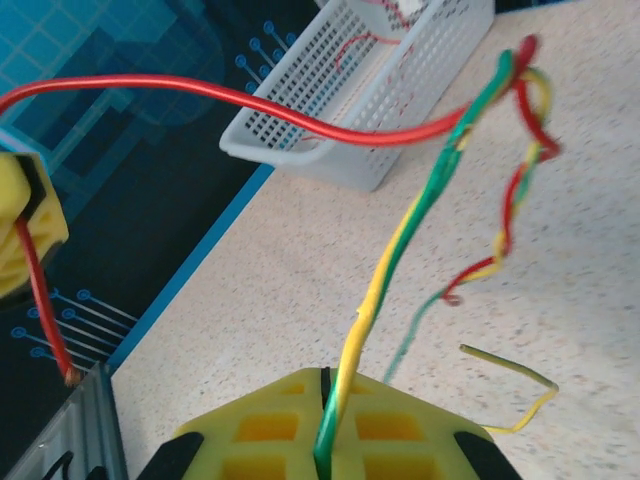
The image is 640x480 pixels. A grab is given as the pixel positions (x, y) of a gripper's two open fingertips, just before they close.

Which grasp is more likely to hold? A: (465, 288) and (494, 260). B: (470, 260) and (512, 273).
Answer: B

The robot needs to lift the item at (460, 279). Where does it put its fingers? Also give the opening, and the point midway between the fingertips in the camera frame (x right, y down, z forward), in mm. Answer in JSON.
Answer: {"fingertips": [[493, 221], [527, 225]], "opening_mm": 27, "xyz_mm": [150, -16, 309]}

